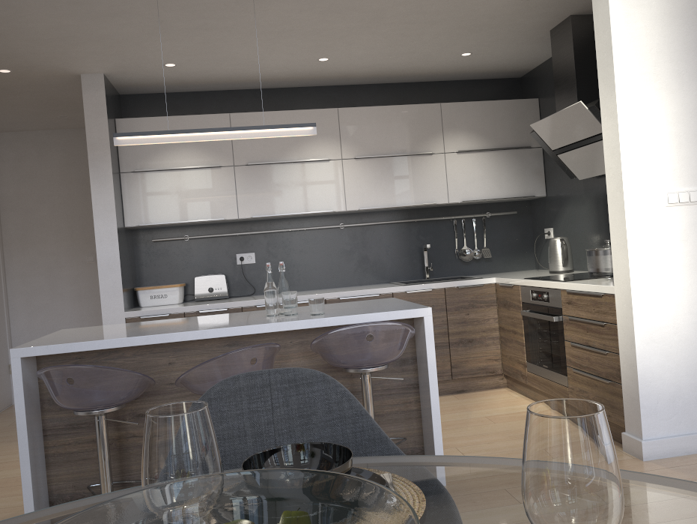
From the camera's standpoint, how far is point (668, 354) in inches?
129

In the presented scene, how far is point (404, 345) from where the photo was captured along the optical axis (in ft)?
9.62

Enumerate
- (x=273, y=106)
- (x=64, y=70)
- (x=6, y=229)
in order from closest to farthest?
(x=64, y=70) < (x=273, y=106) < (x=6, y=229)

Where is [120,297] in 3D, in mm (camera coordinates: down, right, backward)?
(248, -1572, -4604)

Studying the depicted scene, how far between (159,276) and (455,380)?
7.98ft

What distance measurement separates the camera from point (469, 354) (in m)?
4.98

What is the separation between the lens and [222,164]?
4.98 metres

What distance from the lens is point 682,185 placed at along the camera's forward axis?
3.27 metres

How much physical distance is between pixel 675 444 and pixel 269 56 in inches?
133

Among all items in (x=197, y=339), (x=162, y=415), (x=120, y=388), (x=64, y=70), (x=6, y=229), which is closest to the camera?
(x=162, y=415)

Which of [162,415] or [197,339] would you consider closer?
[162,415]

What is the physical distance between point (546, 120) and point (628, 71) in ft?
3.86

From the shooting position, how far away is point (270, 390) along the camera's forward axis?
1.46 metres

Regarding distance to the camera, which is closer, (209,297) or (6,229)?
(209,297)

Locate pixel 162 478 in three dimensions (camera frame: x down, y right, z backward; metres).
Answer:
(0.21, -0.18, -0.66)

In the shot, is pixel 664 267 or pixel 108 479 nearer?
pixel 108 479

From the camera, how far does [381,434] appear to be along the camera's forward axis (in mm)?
1430

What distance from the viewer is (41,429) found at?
301 centimetres

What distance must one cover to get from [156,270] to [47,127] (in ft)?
6.60

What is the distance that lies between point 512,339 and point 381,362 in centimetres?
220

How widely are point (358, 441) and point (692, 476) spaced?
2263 millimetres

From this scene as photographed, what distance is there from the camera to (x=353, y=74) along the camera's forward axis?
514cm

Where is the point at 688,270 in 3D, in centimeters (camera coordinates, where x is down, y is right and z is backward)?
(4, 169, -328)
